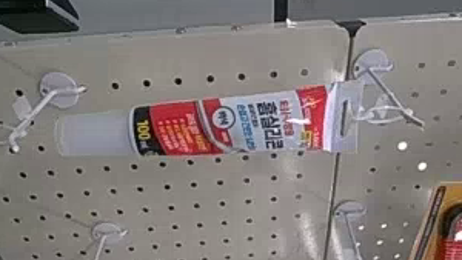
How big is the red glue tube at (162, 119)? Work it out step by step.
Physical size: about 20.4 cm
Edges: (57, 122), (356, 116)
Apparent size = sqrt((356 - 57)^2 + (122 - 116)^2) = 299 px
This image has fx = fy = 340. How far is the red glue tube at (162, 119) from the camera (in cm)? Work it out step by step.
Depth = focal length * physical size / apparent size = 340 * 20.4 / 299 = 23.2 cm
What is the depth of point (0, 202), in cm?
35.8
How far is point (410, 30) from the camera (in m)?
0.296
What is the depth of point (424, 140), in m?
0.355
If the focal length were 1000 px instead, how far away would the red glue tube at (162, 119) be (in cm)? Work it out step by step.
Depth = focal length * physical size / apparent size = 1000 * 20.4 / 299 = 68.2 cm
